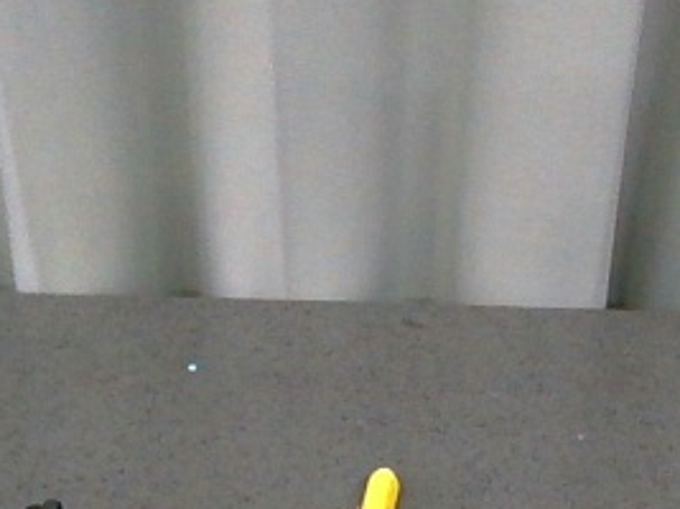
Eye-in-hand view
[request] what depth is the spot at (110, 179) at
Roughly is fine. Tell me briefly.
[reply] Maybe 65 centimeters.
[request] Can you tell me whether the spot at (103, 507) or the spot at (118, 41) is closer to the camera? Tell me briefly.
[reply] The spot at (103, 507) is nearer the lens.
[request] Camera distance of the spot at (411, 288)? Roughly is fine. Tell me briefly.
[reply] 68 centimeters or so.
[request] Estimate depth: the spot at (340, 260). Roughly is fine. Tell me briefly.
[reply] Its depth is about 66 centimeters.
